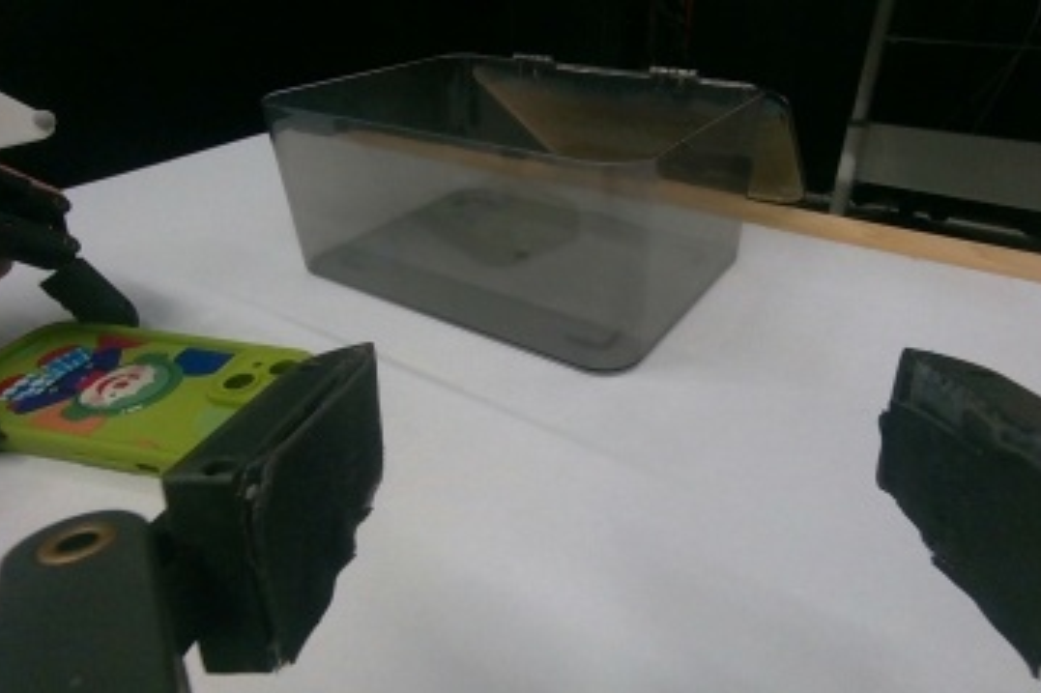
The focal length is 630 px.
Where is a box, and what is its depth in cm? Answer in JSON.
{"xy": [494, 178], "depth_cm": 26.2}
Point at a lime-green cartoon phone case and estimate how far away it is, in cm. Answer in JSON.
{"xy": [108, 398], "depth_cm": 25.9}
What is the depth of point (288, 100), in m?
0.343
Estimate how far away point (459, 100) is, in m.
0.451
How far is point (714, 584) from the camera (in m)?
0.196
